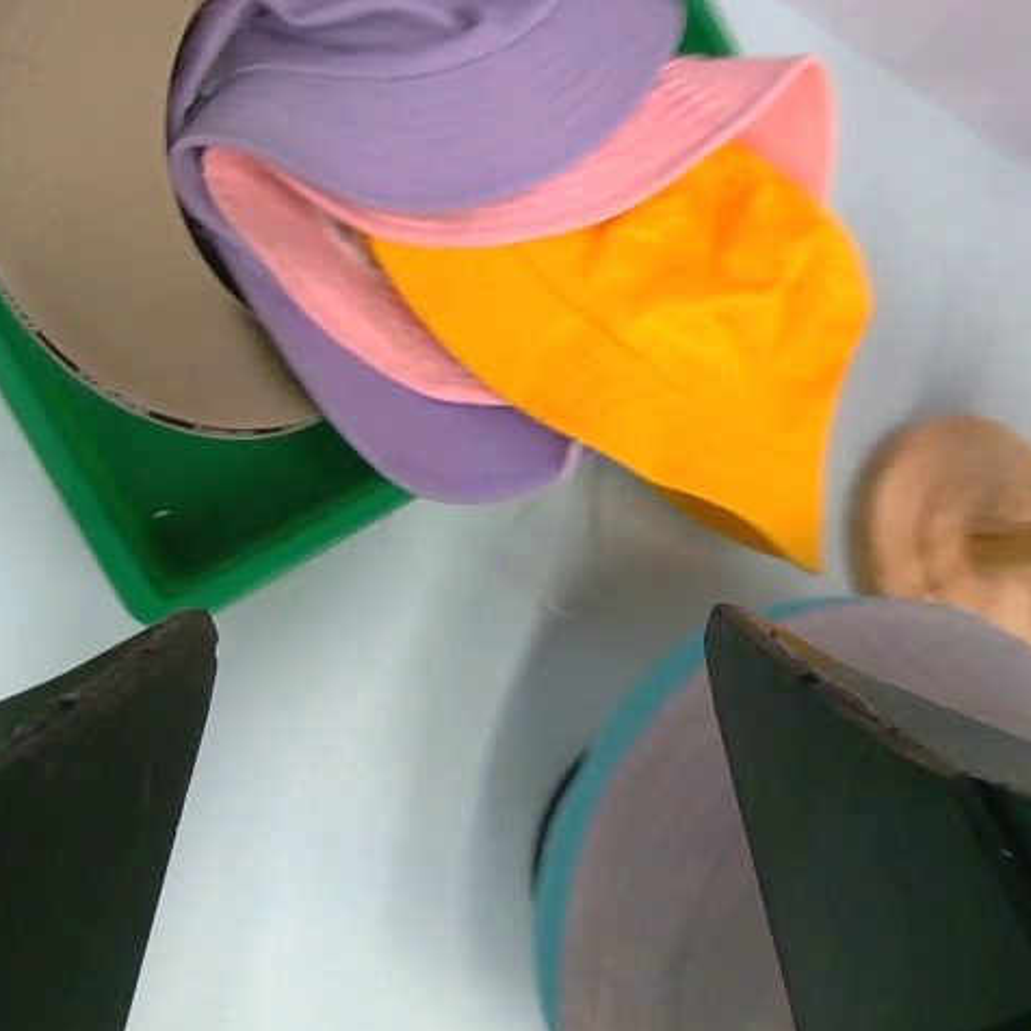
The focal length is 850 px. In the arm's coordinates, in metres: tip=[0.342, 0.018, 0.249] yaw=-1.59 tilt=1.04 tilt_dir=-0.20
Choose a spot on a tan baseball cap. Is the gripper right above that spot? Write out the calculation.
Tan baseball cap: at (50, 87)
Where the gripper would land: (306, 620)
Error right in the picture ≈ -0.089 m
Error up in the picture ≈ 0.143 m
Picture right, in the arm's axes = (cos(yaw), sin(yaw)) = (cos(-1.59), sin(-1.59)) = (-0.019, -1.000)
Picture up, in the arm's axes = (-sin(yaw), cos(yaw)) = (1.000, -0.019)
Move = error right × picture right + error up × picture up = -0.089 × (-0.019, -1.000) + 0.143 × (1.000, -0.019) = (0.145, 0.086) m
New position = tip + move = (0.342, 0.018) + (0.145, 0.086) = (0.487, 0.104) m
Length of the move = √(0.145² + 0.086²) = 0.169 m
Lined up (within 0.02 m)? 0.169 ≥ 0.02, so no
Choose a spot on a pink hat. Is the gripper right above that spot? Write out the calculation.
Pink hat: at (767, 102)
Where the gripper would land: (306, 620)
Error right in the picture ≈ 0.174 m
Error up in the picture ≈ 0.212 m
Picture right, in the arm's axes = (cos(yaw), sin(yaw)) = (cos(-1.59), sin(-1.59)) = (-0.019, -1.000)
Picture up, in the arm's axes = (-sin(yaw), cos(yaw)) = (1.000, -0.019)
Move = error right × picture right + error up × picture up = 0.174 × (-0.019, -1.000) + 0.212 × (1.000, -0.019) = (0.209, -0.178) m
New position = tip + move = (0.342, 0.018) + (0.209, -0.178) = (0.551, -0.160) m
Length of the move = √(0.209² + (-0.178)²) = 0.275 m
Lined up (within 0.02 m)? 0.275 ≥ 0.02, so no
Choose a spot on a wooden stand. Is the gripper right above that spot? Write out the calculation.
Wooden stand: at (969, 525)
Where the gripper would land: (306, 620)
Error right in the picture ≈ 0.364 m
Error up in the picture ≈ 0.051 m
Picture right, in the arm's axes = (cos(yaw), sin(yaw)) = (cos(-1.59), sin(-1.59)) = (-0.019, -1.000)
Picture up, in the arm's axes = (-sin(yaw), cos(yaw)) = (1.000, -0.019)
Move = error right × picture right + error up × picture up = 0.364 × (-0.019, -1.000) + 0.051 × (1.000, -0.019) = (0.044, -0.365) m
New position = tip + move = (0.342, 0.018) + (0.044, -0.365) = (0.386, -0.347) m
Length of the move = √(0.044² + (-0.365)²) = 0.368 m
Lined up (within 0.02 m)? 0.368 ≥ 0.02, so no
